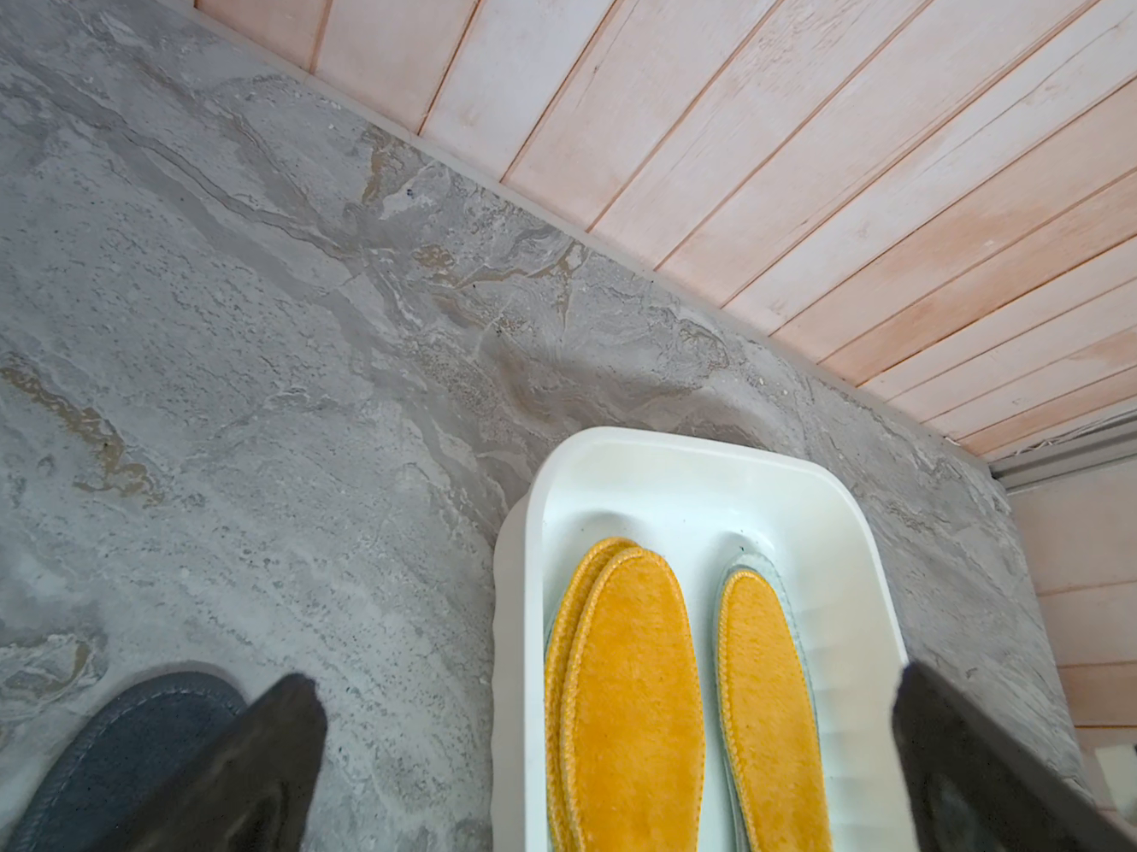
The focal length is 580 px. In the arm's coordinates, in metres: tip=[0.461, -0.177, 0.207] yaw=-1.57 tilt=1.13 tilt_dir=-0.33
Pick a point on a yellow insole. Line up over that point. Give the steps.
Yellow insole: pixel (769, 725)
Where the gripper would land: (337, 729)
Gap right in the image ≈ 0.220 m
Gap up in the image ≈ 0.005 m
Image right, in the arm's axes = (cos(yaw), sin(yaw)) = (cos(-1.57), sin(-1.57)) = (0.001, -1.000)
Image up, in the arm's axes = (-sin(yaw), cos(yaw)) = (1.000, 0.001)
Move = gap right × image right + gap up × image up = 0.220 × (0.001, -1.000) + 0.005 × (1.000, 0.001) = (0.005, -0.220) m
New position = tip + move = (0.461, -0.177) + (0.005, -0.220) = (0.466, -0.397) m
Distance to move = √(0.005² + (-0.220)²) = 0.220 m
Lined up already (within 0.02 m)? 0.220 ≥ 0.02, so no
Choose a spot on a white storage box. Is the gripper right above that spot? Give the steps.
White storage box: pixel (701, 500)
Where the gripper would land: (337, 729)
Gap right in the image ≈ 0.174 m
Gap up in the image ≈ 0.113 m
Image right, in the arm's axes = (cos(yaw), sin(yaw)) = (cos(-1.57), sin(-1.57)) = (0.001, -1.000)
Image up, in the arm's axes = (-sin(yaw), cos(yaw)) = (1.000, 0.001)
Move = gap right × image right + gap up × image up = 0.174 × (0.001, -1.000) + 0.113 × (1.000, 0.001) = (0.113, -0.174) m
New position = tip + move = (0.461, -0.177) + (0.113, -0.174) = (0.574, -0.351) m
Distance to move = √(0.113² + (-0.174)²) = 0.207 m
Lined up (within 0.02 m)? 0.207 ≥ 0.02, so no
